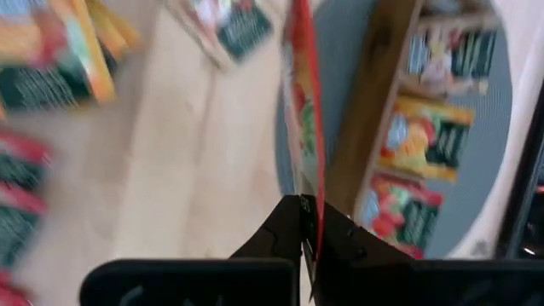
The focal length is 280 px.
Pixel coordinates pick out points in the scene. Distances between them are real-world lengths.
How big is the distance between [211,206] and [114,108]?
0.323 feet

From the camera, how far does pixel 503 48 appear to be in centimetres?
37.5

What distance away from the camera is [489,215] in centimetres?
44.0

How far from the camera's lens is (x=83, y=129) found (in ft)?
0.56

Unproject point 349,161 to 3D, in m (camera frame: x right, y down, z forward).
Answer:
(0.066, 0.007, 0.237)

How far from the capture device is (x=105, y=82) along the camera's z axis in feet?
0.56

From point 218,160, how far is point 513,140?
1.566 ft

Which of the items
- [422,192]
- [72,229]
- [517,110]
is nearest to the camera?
[72,229]

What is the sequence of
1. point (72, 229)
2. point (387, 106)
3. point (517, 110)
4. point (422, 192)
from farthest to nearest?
point (517, 110)
point (422, 192)
point (387, 106)
point (72, 229)

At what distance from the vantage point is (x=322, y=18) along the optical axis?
9.33 inches

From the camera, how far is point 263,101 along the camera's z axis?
0.737 feet

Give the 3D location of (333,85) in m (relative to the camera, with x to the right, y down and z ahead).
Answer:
(0.056, -0.061, 0.253)

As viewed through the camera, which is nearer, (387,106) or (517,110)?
(387,106)

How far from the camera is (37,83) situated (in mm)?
151

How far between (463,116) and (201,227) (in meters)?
0.24

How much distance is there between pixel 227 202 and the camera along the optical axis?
0.23m

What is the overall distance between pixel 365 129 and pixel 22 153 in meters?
0.23

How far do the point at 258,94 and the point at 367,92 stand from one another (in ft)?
0.31

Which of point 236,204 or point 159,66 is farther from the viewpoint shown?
point 236,204

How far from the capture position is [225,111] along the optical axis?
8.33 inches

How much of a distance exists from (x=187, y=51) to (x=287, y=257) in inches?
6.80

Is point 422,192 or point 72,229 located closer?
point 72,229

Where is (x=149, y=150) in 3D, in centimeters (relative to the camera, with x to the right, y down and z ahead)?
(-8.4, -0.2, 19.1)
